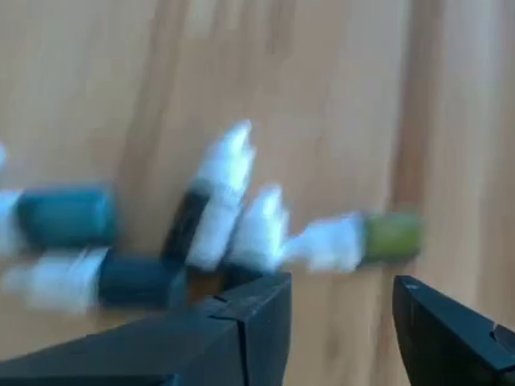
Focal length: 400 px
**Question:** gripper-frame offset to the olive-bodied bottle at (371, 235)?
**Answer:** 11 mm to the right, 2 mm up, 35 mm forward

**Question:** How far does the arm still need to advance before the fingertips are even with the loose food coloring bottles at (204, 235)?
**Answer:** 17 mm

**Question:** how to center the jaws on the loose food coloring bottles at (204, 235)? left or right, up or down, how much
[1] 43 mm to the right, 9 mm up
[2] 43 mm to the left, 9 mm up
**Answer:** 2

